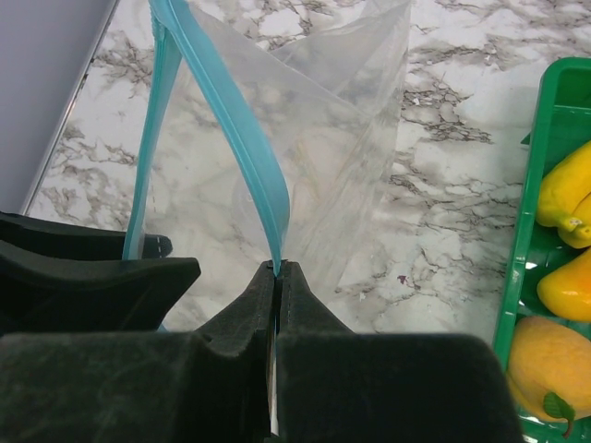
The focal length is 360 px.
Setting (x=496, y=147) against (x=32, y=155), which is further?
(x=32, y=155)

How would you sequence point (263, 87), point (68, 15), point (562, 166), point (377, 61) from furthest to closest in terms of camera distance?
point (68, 15) → point (263, 87) → point (377, 61) → point (562, 166)

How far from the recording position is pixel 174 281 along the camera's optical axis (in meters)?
0.176

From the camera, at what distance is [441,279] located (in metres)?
0.370

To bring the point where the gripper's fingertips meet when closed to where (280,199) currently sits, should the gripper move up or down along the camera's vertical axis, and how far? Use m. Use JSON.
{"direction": "up", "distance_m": 0.027}

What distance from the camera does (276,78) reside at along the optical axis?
1.467 ft

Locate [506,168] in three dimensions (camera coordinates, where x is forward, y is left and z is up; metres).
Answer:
(0.368, -0.214, 0.057)

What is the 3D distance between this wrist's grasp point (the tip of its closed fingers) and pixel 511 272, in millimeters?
237

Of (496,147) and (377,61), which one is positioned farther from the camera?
(377,61)

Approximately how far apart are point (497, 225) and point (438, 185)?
0.233 ft

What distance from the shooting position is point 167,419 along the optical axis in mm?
32

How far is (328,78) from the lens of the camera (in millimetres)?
431

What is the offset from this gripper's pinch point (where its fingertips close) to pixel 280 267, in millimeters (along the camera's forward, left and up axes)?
(-15, 1, 4)

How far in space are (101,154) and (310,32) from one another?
0.328m

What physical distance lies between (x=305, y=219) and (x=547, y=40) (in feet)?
1.040

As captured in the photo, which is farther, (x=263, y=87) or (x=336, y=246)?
(x=263, y=87)

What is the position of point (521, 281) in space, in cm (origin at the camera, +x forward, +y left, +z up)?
(29.6, -18.4, -4.7)

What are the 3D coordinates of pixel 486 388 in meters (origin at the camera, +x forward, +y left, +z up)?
(0.030, -0.016, -0.014)

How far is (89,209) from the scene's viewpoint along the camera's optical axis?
494 millimetres

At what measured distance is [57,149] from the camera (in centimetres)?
52.4

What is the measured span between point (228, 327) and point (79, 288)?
7.6 cm

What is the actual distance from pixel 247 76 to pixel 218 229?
0.198 meters

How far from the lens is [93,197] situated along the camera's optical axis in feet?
1.625

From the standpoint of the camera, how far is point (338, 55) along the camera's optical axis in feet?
1.416

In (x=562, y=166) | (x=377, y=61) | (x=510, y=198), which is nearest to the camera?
(x=562, y=166)

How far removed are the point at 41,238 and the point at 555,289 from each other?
36.2 centimetres

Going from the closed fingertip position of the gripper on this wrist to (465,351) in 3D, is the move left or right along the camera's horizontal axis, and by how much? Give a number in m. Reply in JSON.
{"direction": "right", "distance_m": 0.021}
